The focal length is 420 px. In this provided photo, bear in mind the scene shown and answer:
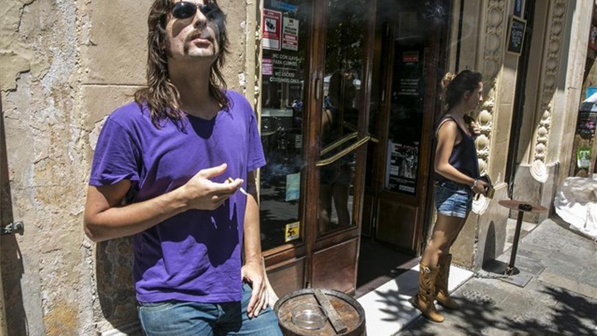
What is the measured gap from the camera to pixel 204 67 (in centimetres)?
161

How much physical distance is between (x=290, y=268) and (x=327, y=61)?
1.72 metres

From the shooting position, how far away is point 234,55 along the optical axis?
2422 millimetres

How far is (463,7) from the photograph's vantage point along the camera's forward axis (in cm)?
448

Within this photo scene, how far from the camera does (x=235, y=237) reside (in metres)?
1.70

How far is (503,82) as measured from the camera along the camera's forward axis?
15.9 ft

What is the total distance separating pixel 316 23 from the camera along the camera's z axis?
322 cm

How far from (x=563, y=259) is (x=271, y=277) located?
169 inches

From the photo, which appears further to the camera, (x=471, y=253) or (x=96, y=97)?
(x=471, y=253)

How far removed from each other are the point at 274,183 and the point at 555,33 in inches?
214

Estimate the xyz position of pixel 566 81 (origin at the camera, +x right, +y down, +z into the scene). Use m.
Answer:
(4.45, -1.43, 6.95)

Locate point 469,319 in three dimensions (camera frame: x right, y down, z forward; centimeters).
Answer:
(158, 140, 386)

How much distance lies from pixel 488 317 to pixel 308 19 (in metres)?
3.12

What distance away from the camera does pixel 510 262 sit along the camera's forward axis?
4.80m

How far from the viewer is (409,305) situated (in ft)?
13.1

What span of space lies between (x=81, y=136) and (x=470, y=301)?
3.87 metres

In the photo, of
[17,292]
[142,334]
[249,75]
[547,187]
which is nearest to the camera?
[17,292]

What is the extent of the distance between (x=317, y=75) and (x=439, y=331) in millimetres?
2433

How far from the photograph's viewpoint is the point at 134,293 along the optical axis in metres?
2.11

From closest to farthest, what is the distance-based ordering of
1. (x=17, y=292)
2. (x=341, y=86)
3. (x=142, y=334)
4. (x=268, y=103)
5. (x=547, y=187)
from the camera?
(x=17, y=292) → (x=142, y=334) → (x=268, y=103) → (x=341, y=86) → (x=547, y=187)

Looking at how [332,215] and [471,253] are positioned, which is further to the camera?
[471,253]

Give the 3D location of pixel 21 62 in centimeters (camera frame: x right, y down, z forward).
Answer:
(-111, -42, 167)

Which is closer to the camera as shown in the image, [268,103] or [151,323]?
[151,323]
